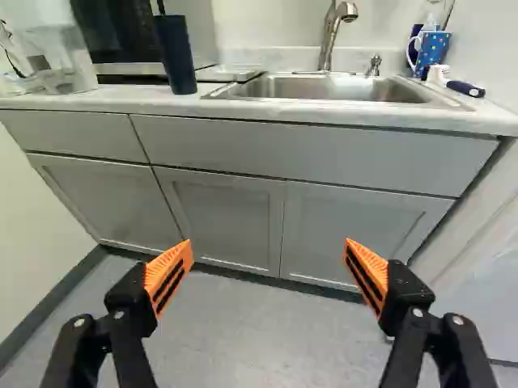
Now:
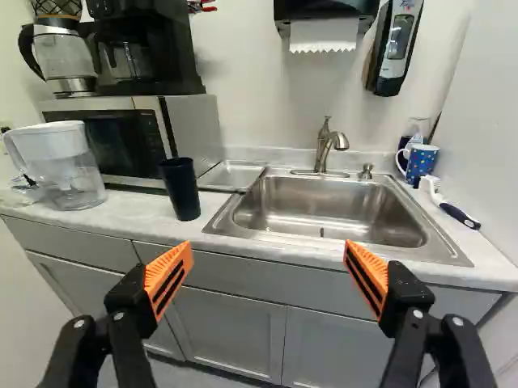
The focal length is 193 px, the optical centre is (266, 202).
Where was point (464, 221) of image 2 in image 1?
[469, 92]
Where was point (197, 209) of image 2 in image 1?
[193, 85]
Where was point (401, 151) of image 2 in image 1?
[412, 40]
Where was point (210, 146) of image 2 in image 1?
[204, 39]
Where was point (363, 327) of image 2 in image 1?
[362, 199]
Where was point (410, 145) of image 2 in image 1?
[423, 32]
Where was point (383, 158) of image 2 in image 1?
[392, 55]
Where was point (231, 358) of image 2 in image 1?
[235, 253]
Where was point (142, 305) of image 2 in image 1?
on the gripper
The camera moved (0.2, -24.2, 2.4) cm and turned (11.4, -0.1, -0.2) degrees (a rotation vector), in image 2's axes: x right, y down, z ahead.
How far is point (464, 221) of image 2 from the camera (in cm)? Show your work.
In image 1: (469, 92)
Lens distortion: too large to triangulate
Estimated depth ~ 51.6 cm
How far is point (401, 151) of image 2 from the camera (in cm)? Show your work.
In image 1: (412, 40)
Lens distortion: too large to triangulate
Estimated depth ~ 77.0 cm
